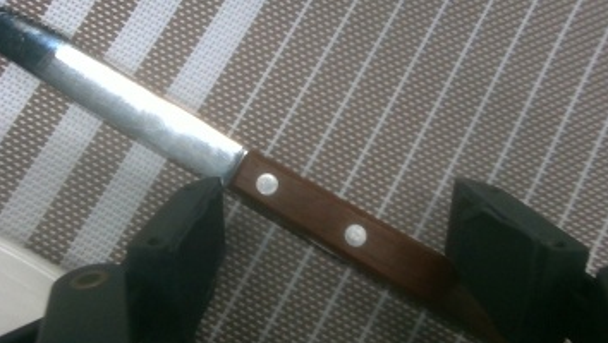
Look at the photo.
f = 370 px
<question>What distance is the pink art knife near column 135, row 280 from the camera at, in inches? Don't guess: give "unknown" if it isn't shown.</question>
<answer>unknown</answer>
<question>Estimate depth: the point at column 449, row 328. Use inches.</question>
<answer>4.6 inches</answer>
<question>How far back from the lens is the steel knife near column 196, row 151, in inches? Don't guess: give "unknown" if it isn't shown.</question>
<answer>4.6 inches</answer>
<question>Can you measure the point at column 533, row 91 to the point at column 433, row 24, in inches?</question>
<answer>1.6 inches</answer>
